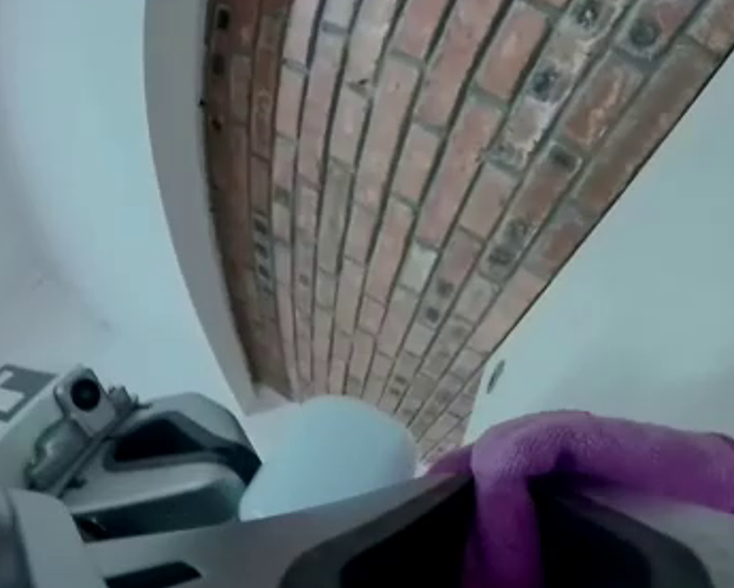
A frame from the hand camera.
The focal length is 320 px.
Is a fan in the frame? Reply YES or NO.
NO
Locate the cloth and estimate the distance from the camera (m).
x=628, y=456, 0.065m
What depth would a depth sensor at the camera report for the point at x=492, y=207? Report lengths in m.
about 0.430m
